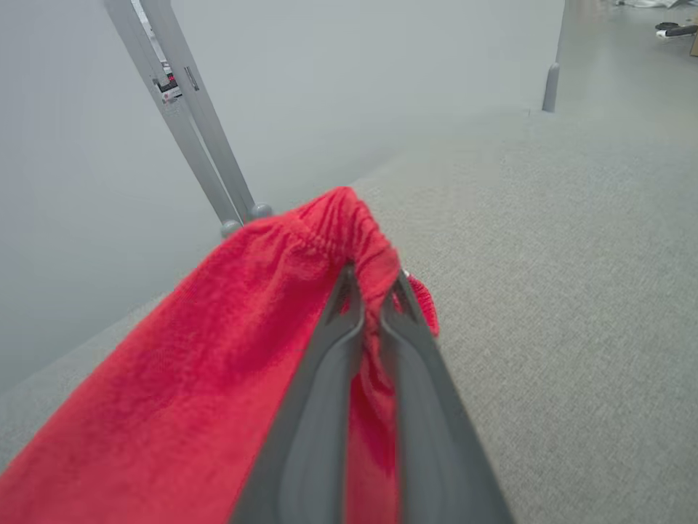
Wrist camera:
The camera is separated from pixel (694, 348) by 24.4cm.
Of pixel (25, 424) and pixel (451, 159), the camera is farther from pixel (451, 159).
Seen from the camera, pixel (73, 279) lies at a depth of 56.9cm.
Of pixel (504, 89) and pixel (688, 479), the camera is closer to pixel (688, 479).
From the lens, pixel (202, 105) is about 56.9cm away.
